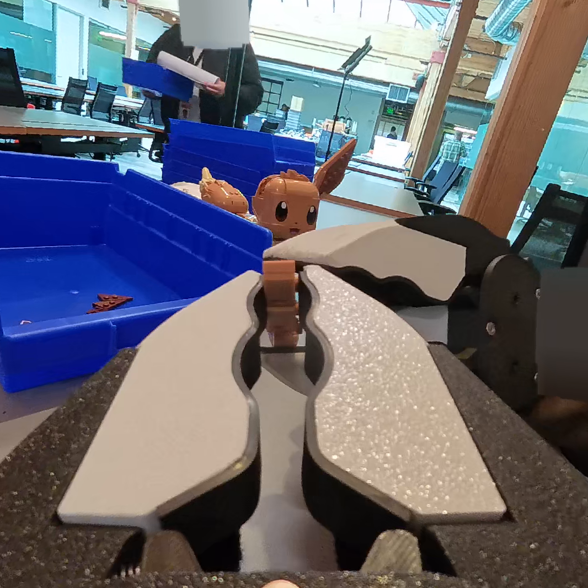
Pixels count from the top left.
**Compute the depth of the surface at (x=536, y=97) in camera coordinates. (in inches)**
61.3 inches

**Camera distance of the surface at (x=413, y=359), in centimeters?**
9.2 centimeters

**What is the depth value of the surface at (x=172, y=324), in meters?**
0.101 meters

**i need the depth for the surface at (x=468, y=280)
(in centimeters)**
20.1 centimeters

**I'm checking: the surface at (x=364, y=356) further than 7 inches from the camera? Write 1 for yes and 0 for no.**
0

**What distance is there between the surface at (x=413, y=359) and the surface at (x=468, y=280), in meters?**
0.123 meters

